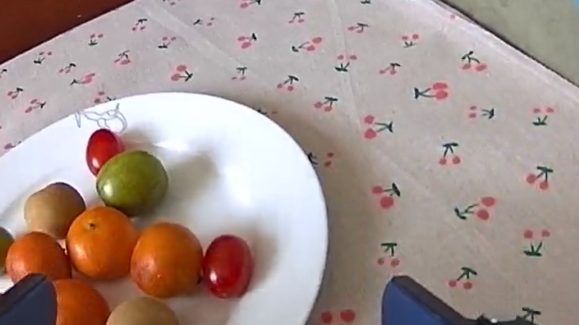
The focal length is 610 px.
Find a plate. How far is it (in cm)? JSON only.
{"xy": [237, 176], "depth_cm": 28.2}
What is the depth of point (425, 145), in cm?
27.3
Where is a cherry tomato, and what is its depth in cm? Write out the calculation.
Pixel: (228, 261)
Opposite edges: (227, 235), (227, 298)
Span in pixels = 298 − 235 = 63 px
True span ≈ 2.5 cm
Distance = focal length × true span / span in pixels = 610 × 2.5 / 63 = 24.2 cm
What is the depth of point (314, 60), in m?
0.34
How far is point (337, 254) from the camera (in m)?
0.25
